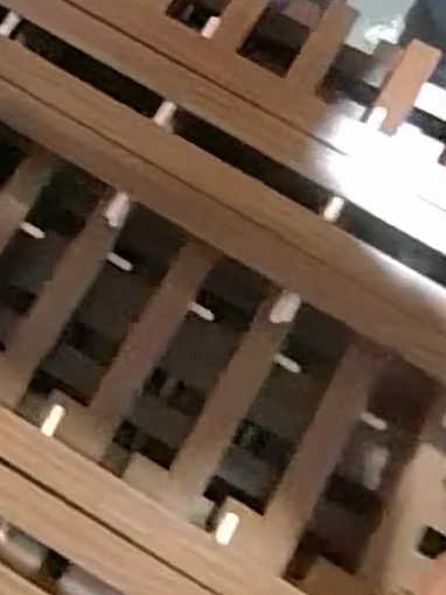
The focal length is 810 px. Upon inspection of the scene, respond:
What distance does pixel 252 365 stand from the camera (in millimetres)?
581

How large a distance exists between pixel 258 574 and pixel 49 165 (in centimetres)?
30.5

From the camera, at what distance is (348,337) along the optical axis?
1.942 ft

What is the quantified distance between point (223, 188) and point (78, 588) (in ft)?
0.903

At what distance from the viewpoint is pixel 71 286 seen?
580 millimetres

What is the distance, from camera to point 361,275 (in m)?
0.525

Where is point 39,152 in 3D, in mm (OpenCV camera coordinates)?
(-137, -108, 583)

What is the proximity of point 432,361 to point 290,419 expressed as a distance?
13.7 centimetres

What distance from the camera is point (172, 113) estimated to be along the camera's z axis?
52.6 centimetres

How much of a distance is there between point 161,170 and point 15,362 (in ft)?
0.559

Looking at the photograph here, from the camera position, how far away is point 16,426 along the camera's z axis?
1.792ft

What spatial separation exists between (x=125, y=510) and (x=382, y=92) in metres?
0.359

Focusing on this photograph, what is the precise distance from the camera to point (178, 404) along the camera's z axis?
630 millimetres

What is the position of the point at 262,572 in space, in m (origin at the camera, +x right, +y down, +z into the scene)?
(0.023, 0.164, 0.542)

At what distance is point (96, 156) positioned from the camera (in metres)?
0.514

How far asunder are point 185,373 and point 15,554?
6.67 inches

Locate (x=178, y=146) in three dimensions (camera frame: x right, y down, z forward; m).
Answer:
(-0.030, -0.101, 0.524)

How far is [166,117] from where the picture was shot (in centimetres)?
52.3
